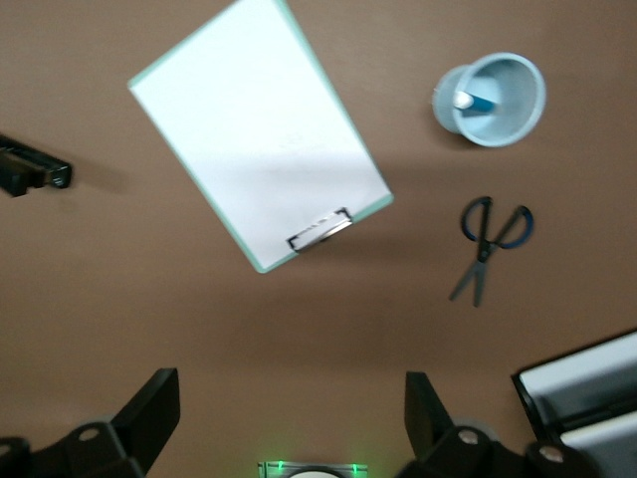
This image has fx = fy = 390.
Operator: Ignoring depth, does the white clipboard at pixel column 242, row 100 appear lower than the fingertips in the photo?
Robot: No.
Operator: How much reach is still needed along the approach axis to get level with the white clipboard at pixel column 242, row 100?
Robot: 35.5 cm more.
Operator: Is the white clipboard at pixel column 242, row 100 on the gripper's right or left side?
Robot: It's left for the white clipboard at pixel column 242, row 100.
